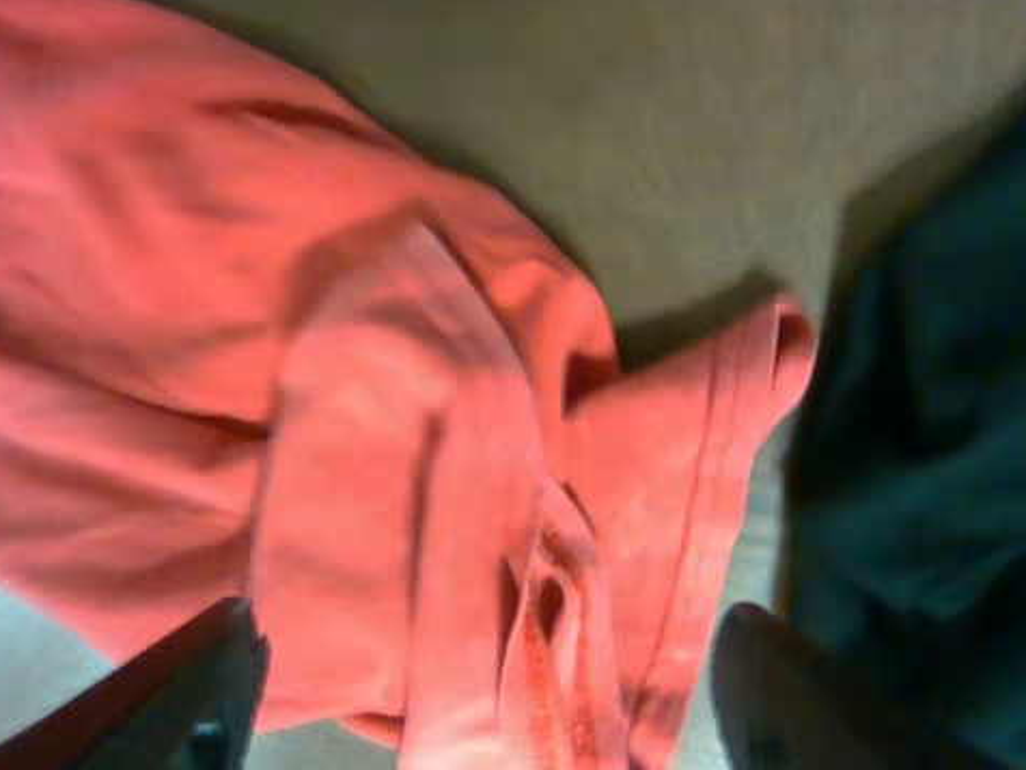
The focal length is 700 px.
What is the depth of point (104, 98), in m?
0.23
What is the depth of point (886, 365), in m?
0.17
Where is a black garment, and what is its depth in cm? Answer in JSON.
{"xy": [988, 482], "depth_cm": 16.7}
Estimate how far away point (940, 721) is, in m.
0.17
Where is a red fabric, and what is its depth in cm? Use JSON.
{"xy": [212, 356], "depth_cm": 23.6}
